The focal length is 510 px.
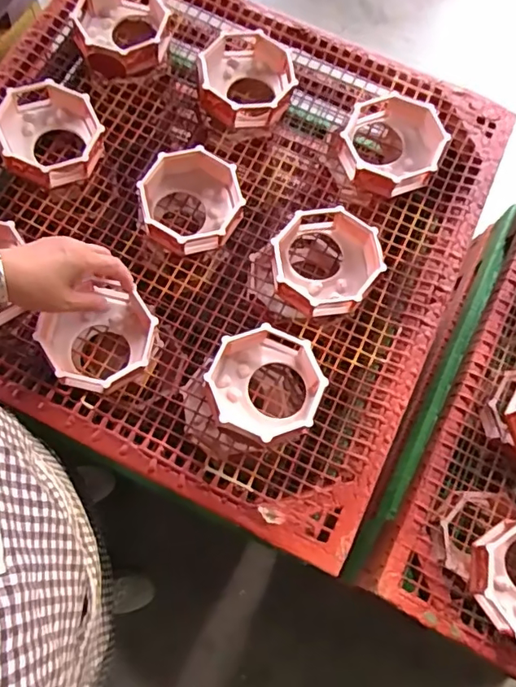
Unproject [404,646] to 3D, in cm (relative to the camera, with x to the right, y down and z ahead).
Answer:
(35.3, 74.4, 126.5)

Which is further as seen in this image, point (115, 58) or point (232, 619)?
point (232, 619)

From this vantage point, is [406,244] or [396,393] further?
[406,244]

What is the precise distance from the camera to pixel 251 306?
604 millimetres

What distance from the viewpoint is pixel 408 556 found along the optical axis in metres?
0.58

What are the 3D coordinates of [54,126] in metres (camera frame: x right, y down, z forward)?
(-0.258, -0.273, 0.624)

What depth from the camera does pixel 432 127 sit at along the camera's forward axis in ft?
2.13

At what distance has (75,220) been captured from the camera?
596 millimetres

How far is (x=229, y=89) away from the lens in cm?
68.1

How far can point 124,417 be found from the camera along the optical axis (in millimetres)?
530

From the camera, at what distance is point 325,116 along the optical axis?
0.72 m

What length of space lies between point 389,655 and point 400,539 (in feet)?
2.86

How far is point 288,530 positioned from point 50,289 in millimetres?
330

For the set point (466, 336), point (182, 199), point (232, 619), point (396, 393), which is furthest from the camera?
point (232, 619)

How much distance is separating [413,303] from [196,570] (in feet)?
3.03

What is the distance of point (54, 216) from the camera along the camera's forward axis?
1.963 ft

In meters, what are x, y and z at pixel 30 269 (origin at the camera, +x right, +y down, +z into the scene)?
(-0.207, -0.067, 0.446)

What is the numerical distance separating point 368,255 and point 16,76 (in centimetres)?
51.5

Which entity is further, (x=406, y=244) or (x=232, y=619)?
(x=232, y=619)

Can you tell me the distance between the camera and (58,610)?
29.9 centimetres

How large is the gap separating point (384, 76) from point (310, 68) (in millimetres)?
99

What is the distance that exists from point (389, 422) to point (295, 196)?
30.3 centimetres

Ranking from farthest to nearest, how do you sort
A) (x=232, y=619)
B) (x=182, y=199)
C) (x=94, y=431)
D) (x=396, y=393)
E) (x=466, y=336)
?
(x=232, y=619), (x=466, y=336), (x=182, y=199), (x=396, y=393), (x=94, y=431)
